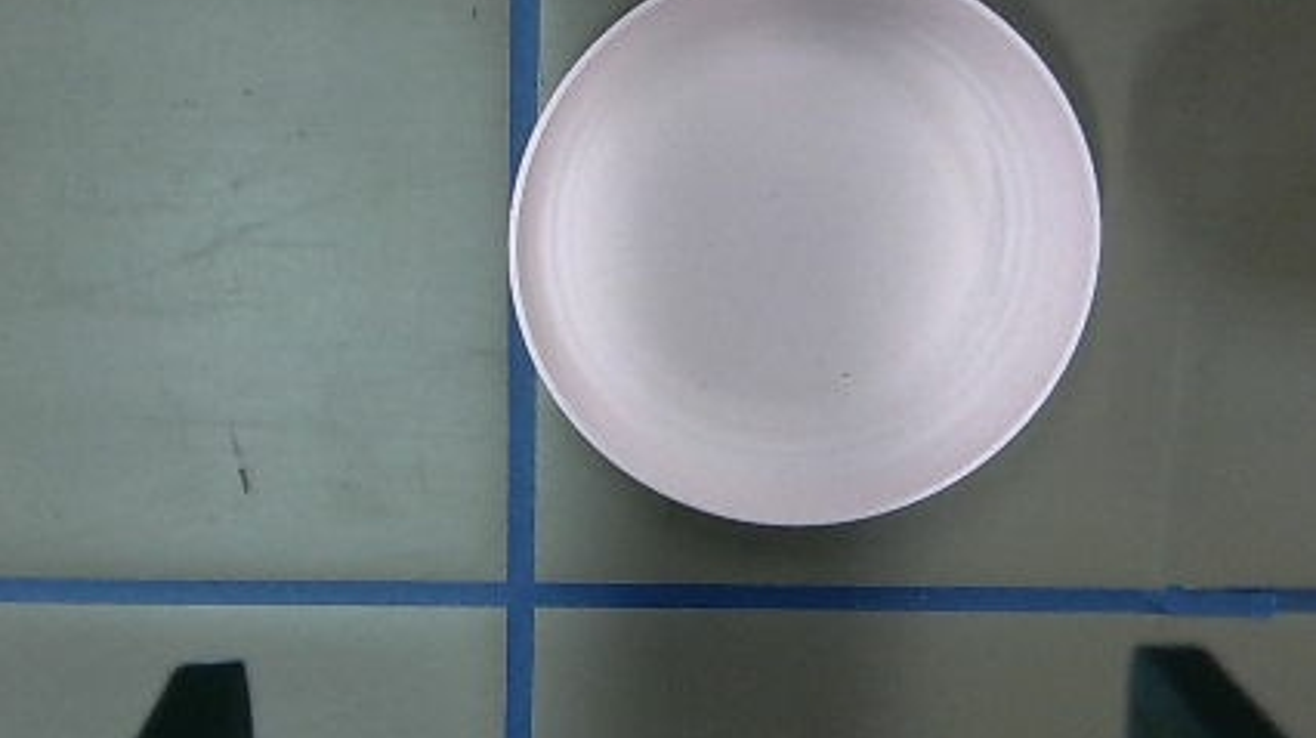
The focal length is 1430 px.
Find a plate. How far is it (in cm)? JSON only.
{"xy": [810, 205], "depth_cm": 50.4}
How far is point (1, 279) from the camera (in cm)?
51.4
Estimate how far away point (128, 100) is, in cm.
50.1
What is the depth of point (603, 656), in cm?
54.2
